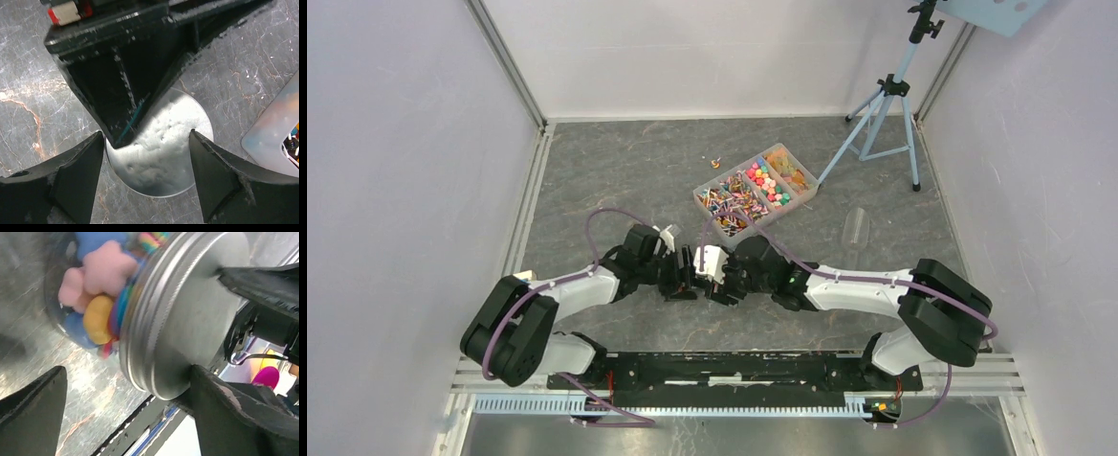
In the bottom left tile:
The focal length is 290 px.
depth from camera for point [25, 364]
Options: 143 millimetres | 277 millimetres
143 millimetres
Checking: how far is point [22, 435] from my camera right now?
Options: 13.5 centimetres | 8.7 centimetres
8.7 centimetres
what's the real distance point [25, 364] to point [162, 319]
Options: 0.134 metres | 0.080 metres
0.080 metres
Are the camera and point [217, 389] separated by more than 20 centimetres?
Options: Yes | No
No
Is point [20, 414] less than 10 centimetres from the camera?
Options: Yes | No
Yes
